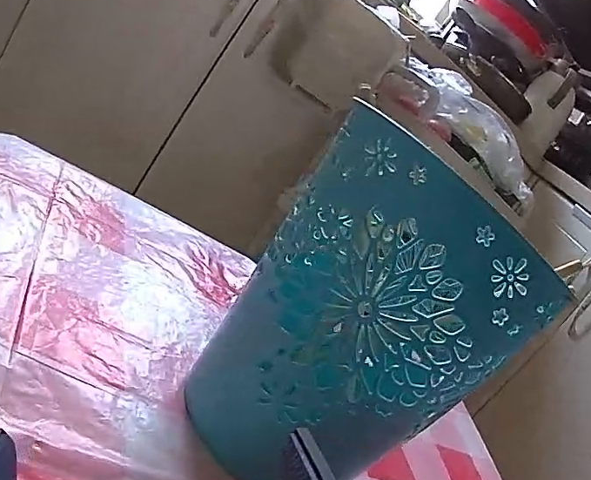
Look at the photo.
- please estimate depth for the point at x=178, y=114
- 101.9 centimeters.
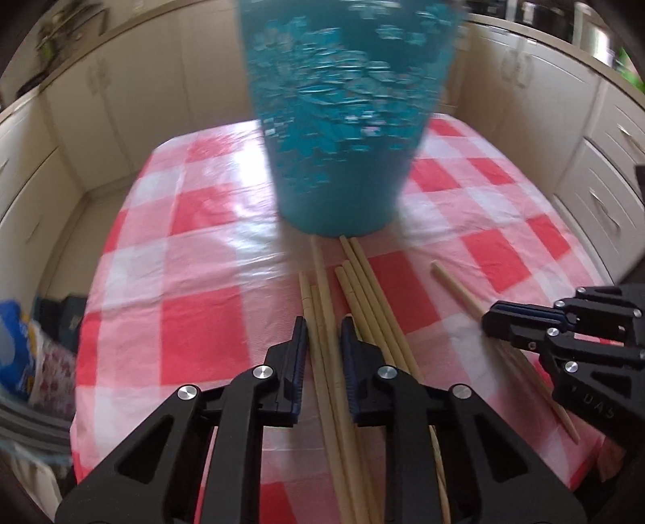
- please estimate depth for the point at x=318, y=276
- 15.3 centimeters.
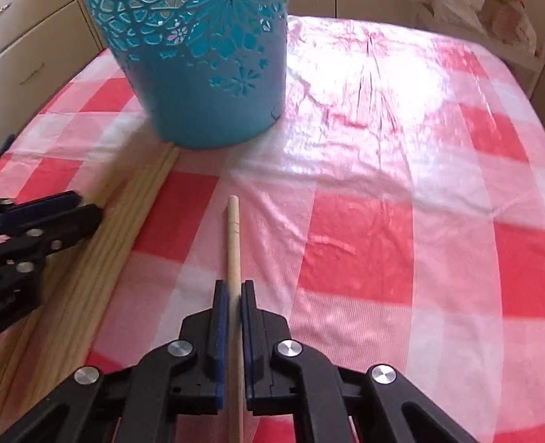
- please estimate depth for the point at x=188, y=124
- 16.7 centimeters.
